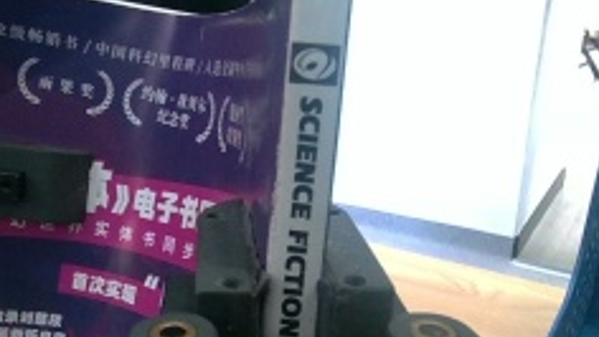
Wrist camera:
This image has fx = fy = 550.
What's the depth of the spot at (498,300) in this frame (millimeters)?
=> 473 millimeters
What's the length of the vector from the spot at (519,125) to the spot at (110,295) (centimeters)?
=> 179.9 centimeters
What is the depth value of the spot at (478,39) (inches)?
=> 71.0 inches
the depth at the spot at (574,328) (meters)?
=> 0.371 meters
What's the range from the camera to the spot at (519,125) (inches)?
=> 71.4 inches
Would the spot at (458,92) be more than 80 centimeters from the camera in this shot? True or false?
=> True
